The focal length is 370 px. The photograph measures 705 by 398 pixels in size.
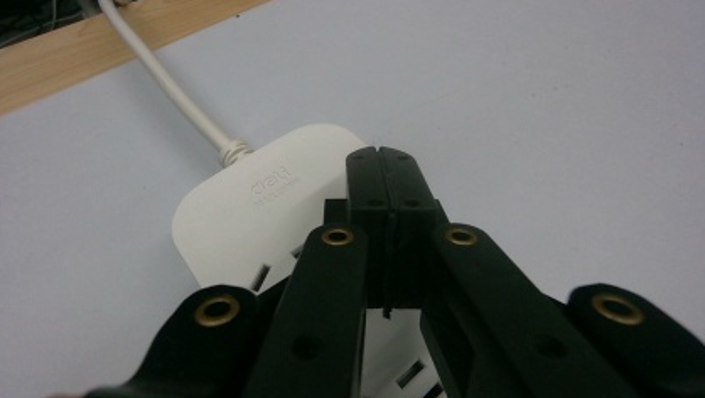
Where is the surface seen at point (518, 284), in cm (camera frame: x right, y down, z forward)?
(2.9, 1.5, 6.4)

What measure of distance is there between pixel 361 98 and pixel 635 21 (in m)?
0.181

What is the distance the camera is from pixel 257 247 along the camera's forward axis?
0.340ft

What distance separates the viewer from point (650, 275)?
134 millimetres

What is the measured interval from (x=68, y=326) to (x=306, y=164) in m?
0.098

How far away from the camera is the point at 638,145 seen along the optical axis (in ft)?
0.551

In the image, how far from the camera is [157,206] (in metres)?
0.148

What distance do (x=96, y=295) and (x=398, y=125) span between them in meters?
0.140

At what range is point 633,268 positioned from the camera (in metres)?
0.136

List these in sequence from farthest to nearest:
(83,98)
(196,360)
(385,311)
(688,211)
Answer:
(83,98) > (688,211) > (385,311) > (196,360)

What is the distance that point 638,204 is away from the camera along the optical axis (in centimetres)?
15.1

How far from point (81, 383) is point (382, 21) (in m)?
0.221

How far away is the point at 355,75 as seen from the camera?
0.193m

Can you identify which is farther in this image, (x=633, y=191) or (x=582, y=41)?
(x=582, y=41)

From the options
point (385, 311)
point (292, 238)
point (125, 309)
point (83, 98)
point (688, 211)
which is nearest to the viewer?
point (385, 311)

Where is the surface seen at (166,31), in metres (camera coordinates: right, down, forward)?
(-0.122, -0.110, 0.238)

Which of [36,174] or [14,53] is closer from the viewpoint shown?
[36,174]

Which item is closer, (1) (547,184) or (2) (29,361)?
(2) (29,361)

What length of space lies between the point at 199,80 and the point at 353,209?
0.486ft

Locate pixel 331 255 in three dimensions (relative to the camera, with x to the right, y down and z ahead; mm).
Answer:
(-4, 11, 71)

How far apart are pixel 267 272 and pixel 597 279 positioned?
0.389 feet

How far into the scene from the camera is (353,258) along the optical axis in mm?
70

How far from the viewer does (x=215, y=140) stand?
0.139 m
